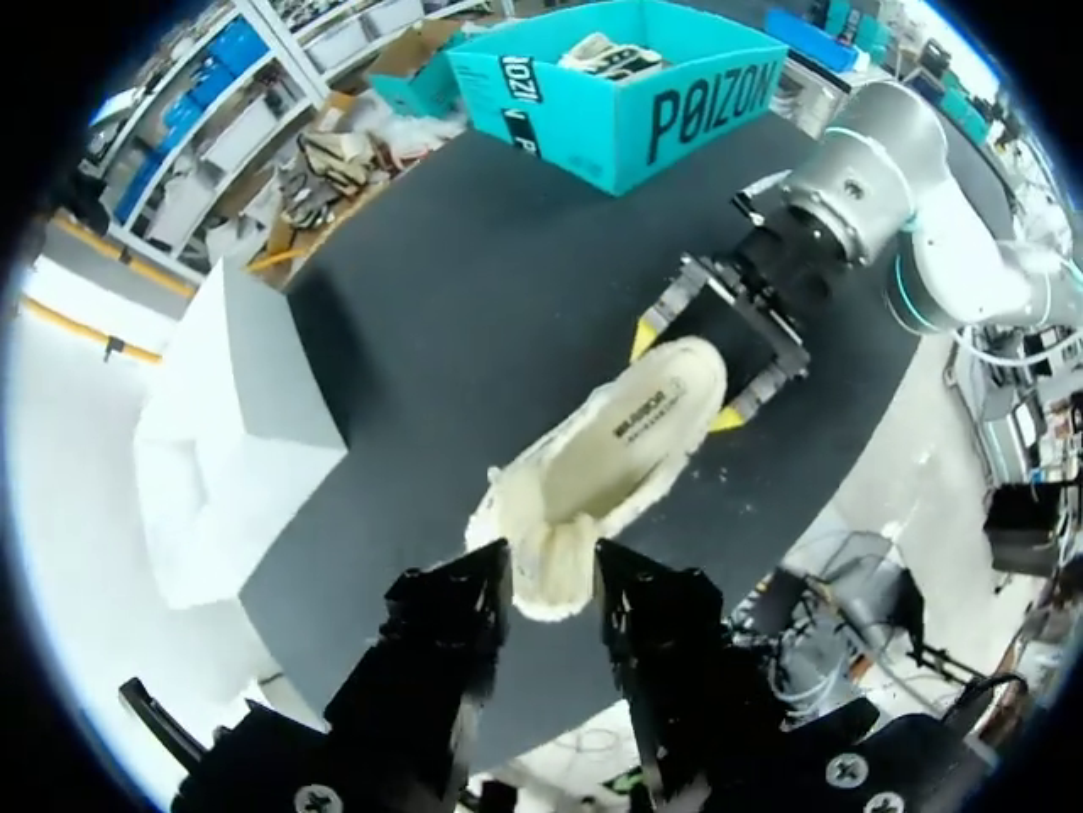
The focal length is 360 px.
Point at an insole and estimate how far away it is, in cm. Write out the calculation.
Location: (652, 415)
Edge pixels: (597, 415), (654, 466)
Size in pixels = sqrt((654 - 597)**2 + (466 - 415)**2) = 76 px
True size ~ 6.1 cm
Depth = focal length * true size / size in pixels = 360 * 6.1 / 76 = 28.9 cm
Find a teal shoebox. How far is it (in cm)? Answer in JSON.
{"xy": [615, 134], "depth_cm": 25.5}
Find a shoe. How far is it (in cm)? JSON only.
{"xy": [618, 453], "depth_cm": 27.9}
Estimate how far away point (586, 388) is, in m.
0.317
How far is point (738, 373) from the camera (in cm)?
29.7
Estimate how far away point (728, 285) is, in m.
0.238
